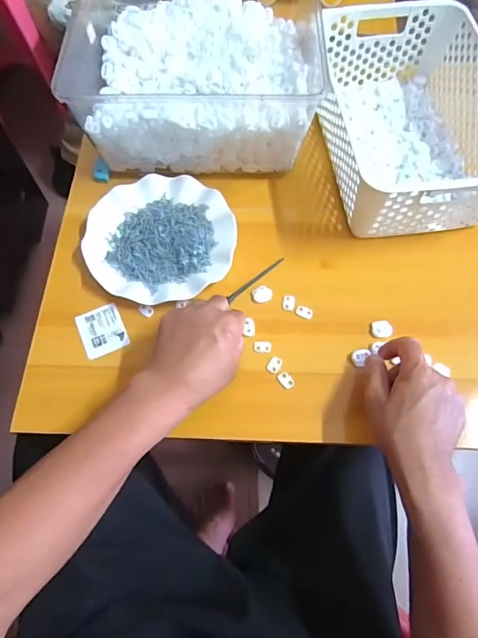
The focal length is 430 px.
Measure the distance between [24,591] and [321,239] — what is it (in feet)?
1.54

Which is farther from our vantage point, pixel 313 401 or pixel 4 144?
pixel 4 144

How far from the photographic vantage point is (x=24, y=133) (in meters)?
1.17

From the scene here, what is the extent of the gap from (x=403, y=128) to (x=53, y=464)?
0.61 meters

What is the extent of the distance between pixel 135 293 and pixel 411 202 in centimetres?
32.6

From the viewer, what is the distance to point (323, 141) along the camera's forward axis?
617 mm

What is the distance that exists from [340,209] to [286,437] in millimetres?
302

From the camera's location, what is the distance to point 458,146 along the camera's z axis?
1.943ft

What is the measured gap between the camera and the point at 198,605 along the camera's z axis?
441 mm

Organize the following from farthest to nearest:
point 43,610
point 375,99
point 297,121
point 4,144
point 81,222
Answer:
1. point 4,144
2. point 375,99
3. point 81,222
4. point 297,121
5. point 43,610

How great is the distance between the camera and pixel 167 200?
0.56 meters

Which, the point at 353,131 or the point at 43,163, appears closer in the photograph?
the point at 353,131

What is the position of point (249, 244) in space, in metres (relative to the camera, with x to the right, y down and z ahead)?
(0.013, -0.093, 0.543)

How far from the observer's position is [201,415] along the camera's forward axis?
1.600 ft

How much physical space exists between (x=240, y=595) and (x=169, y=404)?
0.747 ft

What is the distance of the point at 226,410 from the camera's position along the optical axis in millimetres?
492

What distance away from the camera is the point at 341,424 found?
0.50 metres

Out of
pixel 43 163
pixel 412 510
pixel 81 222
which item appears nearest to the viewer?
pixel 412 510

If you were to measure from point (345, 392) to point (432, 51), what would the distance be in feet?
1.66

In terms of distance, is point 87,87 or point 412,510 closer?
point 412,510

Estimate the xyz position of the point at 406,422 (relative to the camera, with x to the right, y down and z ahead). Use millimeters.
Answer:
(146, 90, 375)

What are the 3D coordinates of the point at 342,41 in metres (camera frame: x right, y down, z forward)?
(0.144, -0.384, 0.598)

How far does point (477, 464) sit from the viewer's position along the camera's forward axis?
963 millimetres
